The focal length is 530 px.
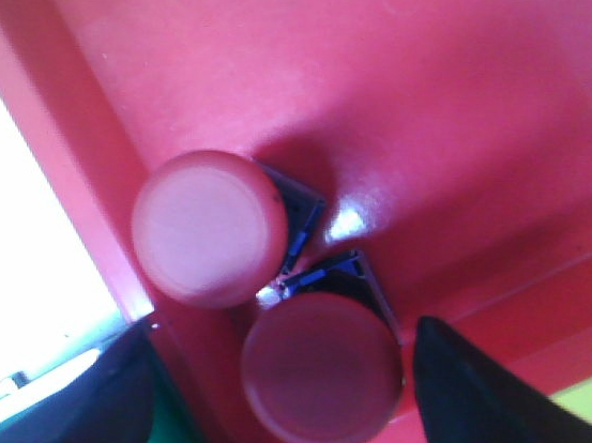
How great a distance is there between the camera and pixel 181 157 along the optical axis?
124 millimetres

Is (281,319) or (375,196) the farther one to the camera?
(375,196)

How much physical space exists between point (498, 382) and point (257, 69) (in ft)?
0.471

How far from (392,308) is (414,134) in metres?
0.063

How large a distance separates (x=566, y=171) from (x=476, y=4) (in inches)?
2.49

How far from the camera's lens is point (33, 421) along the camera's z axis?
0.252 ft

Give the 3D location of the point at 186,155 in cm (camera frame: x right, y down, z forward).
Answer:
(-2.6, -1.6, 12.4)

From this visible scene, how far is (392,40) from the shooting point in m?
0.186

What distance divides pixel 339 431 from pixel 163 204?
2.63 inches

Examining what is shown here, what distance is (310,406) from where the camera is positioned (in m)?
0.123

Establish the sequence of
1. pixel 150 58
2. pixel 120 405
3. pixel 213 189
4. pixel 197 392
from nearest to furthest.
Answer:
pixel 120 405, pixel 213 189, pixel 197 392, pixel 150 58

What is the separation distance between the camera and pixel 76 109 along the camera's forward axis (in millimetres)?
189

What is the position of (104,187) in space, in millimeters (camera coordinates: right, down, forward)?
(-67, -12, 183)

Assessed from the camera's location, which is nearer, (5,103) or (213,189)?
(213,189)

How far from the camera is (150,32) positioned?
7.86 inches

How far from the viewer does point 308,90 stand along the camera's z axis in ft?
0.631

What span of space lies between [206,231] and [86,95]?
0.105 metres

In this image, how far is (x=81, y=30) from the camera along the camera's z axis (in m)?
0.203

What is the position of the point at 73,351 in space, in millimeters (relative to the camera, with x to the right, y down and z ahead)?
(-94, 55, 221)

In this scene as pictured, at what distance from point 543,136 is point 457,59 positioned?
1.51 inches

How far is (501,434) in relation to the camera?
7.7 cm

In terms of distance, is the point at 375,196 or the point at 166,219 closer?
the point at 166,219

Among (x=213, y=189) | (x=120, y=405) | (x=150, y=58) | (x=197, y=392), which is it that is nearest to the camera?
(x=120, y=405)
